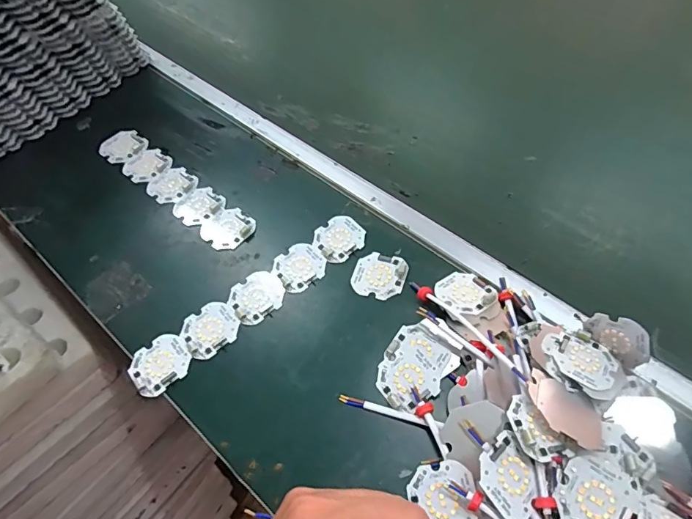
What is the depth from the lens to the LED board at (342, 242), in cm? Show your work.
Edges: (321, 253), (359, 224)
Real span across the line of sight ~ 4.6 cm
Span in pixels = sqrt((359 - 321)**2 + (253 - 224)**2) = 48 px
Focal length ~ 460 px
Depth = focal length * real span / span in pixels = 460 * 4.6 / 48 = 44.1 cm
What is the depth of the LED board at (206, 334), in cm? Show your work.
Edges: (187, 345), (235, 313)
Real span across the line of sight ~ 5.1 cm
Span in pixels = sqrt((235 - 187)**2 + (345 - 313)**2) = 58 px
Depth = focal length * real span / span in pixels = 460 * 5.1 / 58 = 40.4 cm
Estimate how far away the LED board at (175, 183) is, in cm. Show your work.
Edges: (156, 201), (192, 174)
Real span across the line of sight ~ 4.8 cm
Span in pixels = sqrt((192 - 156)**2 + (201 - 174)**2) = 45 px
Depth = focal length * real span / span in pixels = 460 * 4.8 / 45 = 49.1 cm
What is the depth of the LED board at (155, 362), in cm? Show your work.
Edges: (131, 380), (186, 343)
Real span across the line of sight ~ 5.6 cm
Span in pixels = sqrt((186 - 131)**2 + (380 - 343)**2) = 66 px
Depth = focal length * real span / span in pixels = 460 * 5.6 / 66 = 39.0 cm
